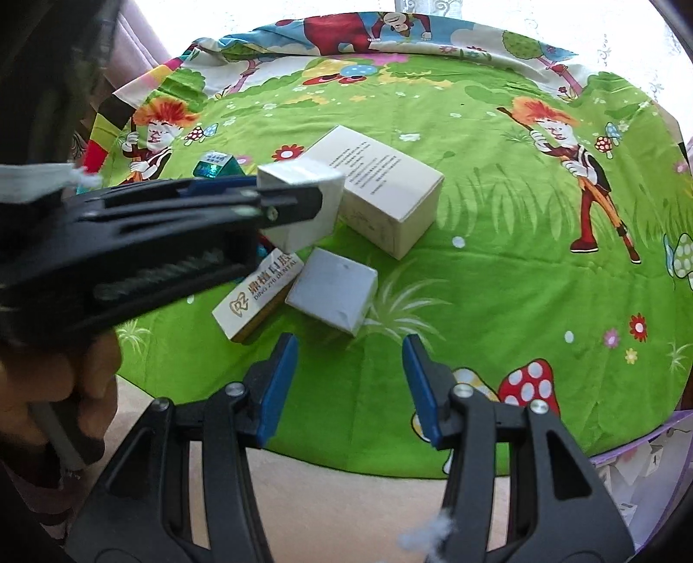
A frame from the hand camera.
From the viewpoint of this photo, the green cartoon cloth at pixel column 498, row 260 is 18 cm away.
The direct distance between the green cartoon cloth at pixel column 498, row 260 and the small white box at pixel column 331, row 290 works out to 13 cm.
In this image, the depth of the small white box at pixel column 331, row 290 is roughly 16 cm.
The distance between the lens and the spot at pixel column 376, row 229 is 18 cm.
